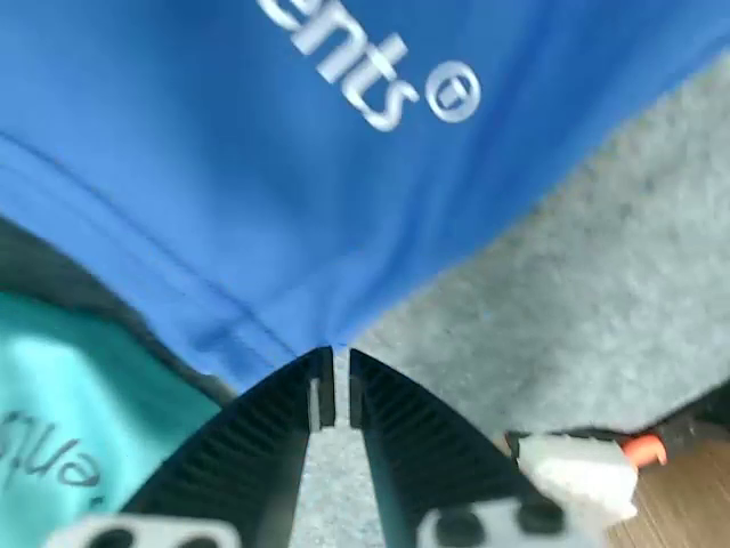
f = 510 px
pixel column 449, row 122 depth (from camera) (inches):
5.5
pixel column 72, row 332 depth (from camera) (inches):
5.5
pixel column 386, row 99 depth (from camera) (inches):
5.3
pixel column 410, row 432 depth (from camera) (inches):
4.0
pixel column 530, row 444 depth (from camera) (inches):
9.1
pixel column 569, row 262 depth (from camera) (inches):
7.0
